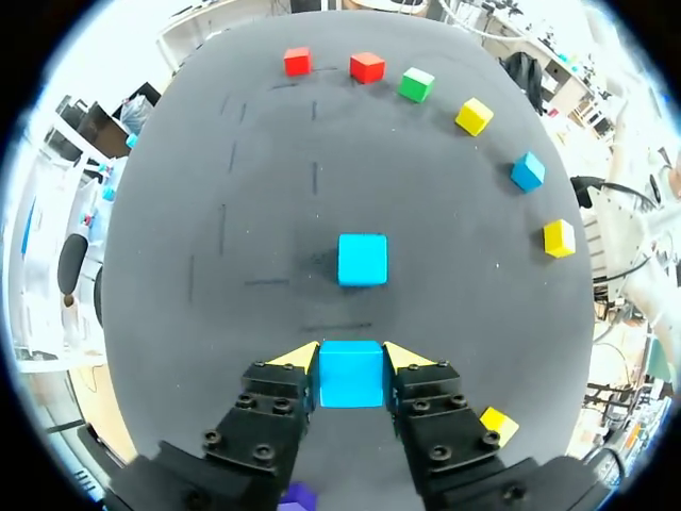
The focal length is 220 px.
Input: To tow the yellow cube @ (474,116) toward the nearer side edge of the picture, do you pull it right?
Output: yes
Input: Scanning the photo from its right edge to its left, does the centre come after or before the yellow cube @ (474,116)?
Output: after
